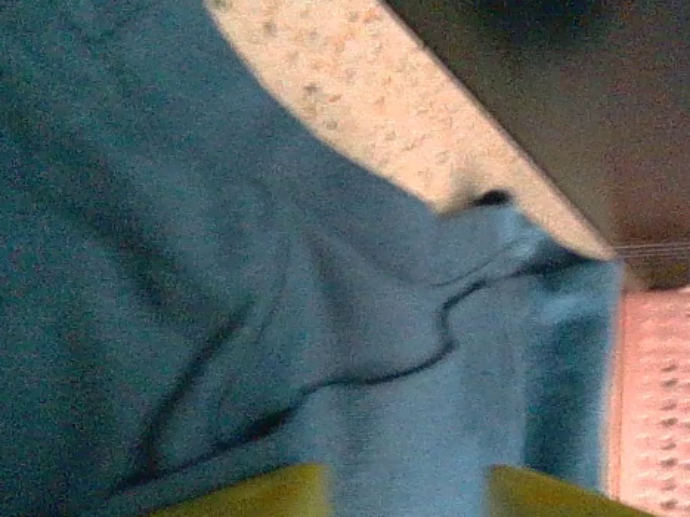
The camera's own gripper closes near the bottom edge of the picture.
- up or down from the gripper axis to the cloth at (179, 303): up
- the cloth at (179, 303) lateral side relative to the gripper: left
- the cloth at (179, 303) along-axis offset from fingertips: 0.008 meters
